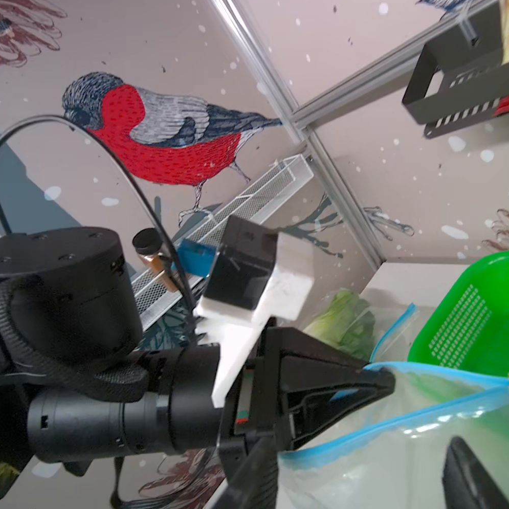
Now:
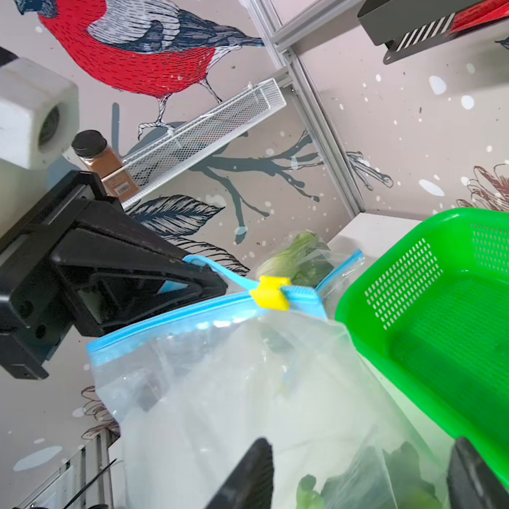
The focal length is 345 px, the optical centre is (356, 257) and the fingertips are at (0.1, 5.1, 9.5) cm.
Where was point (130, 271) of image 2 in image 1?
[331, 388]
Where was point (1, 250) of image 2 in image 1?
[238, 389]
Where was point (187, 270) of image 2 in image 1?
[369, 377]
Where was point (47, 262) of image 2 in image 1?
[279, 393]
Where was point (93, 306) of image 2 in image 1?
[292, 423]
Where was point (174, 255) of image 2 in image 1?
[356, 365]
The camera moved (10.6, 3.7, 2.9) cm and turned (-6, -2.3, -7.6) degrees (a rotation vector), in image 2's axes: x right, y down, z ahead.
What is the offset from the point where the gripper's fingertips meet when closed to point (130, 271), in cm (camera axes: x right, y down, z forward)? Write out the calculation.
Match in image 1: (331, 388)
Lens distortion: small
Corrected for the turn = (331, 388) rotated by (6, 2.3, 7.6) degrees = (331, 345)
Disparity in x = 331 − 130 = 201 px
Pixels from centre = 331 − 356 = -25 px
Depth = (focal length × move right − pixels from centre × move ahead) / disparity = (345 × 10.6 − (-25) × 2.9) / 201 = (3657 − (-72.5)) / 201 = 3729.5 / 201 = 18.6 cm
Right of the camera = (x − centre x) × depth / focal length = (130 − 356) × 18.6 / 345 = -12.2 cm
Down from the camera = (y − centre y) × depth / focal length = (271 − 257) × 18.6 / 345 = 0.8 cm
Offset = (right, down, depth) − fingertips = (-12.2, 0.8, 18.6) − (0.1, 5.1, 9.5) = (-12.3, -4.3, 9.1) cm
Is that point where the fingertips would close? no
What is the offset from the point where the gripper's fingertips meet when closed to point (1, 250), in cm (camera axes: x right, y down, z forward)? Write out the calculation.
Match in image 1: (238, 389)
Lens distortion: small
Corrected for the turn = (238, 389) rotated by (6, 2.3, 7.6) degrees = (243, 333)
Disparity in x = 243 − 1 = 242 px
Pixels from centre = 243 − 356 = -113 px
Depth = (focal length × move right − pixels from centre × move ahead) / disparity = (345 × 10.6 − (-113) × 2.9) / 242 = (3657 − (-327.7)) / 242 = 3984.7 / 242 = 16.5 cm
Right of the camera = (x − centre x) × depth / focal length = (1 − 356) × 16.5 / 345 = -17.0 cm
Down from the camera = (y − centre y) × depth / focal length = (250 − 257) × 16.5 / 345 = -0.3 cm
Offset = (right, down, depth) − fingertips = (-17.0, -0.3, 16.5) − (0.1, 5.1, 9.5) = (-17.1, -5.4, 7.0) cm
Is that point where the fingertips would close? no
